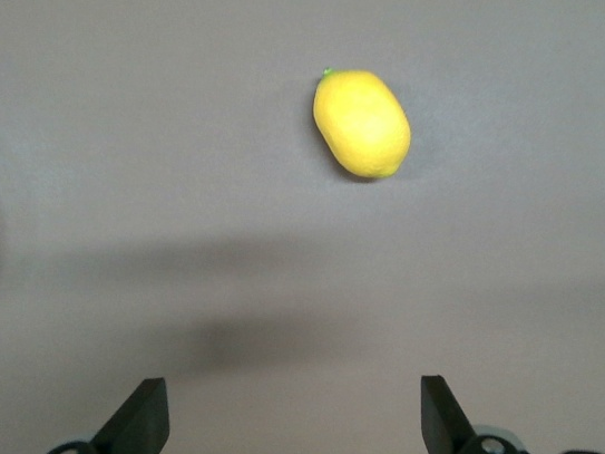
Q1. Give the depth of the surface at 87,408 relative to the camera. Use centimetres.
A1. around 37.2 cm

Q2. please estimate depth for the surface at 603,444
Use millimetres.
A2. around 369 mm

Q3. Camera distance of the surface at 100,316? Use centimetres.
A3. around 36.6 cm

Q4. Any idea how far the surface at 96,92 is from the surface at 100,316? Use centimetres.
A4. around 18.3 cm

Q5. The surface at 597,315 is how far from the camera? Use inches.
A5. around 14.2 in

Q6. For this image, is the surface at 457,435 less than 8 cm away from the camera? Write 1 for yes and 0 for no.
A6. 0

